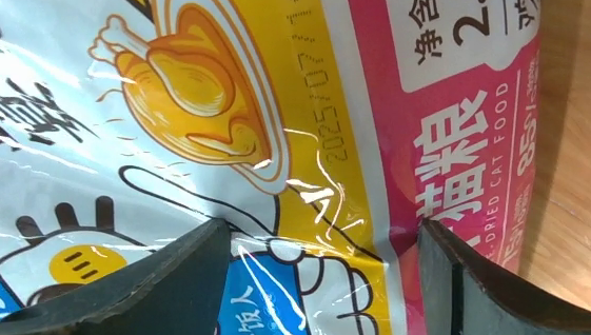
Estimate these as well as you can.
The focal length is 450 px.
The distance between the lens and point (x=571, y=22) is 0.144 m.
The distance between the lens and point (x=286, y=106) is 0.113 m.
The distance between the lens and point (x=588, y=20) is 0.138 m.
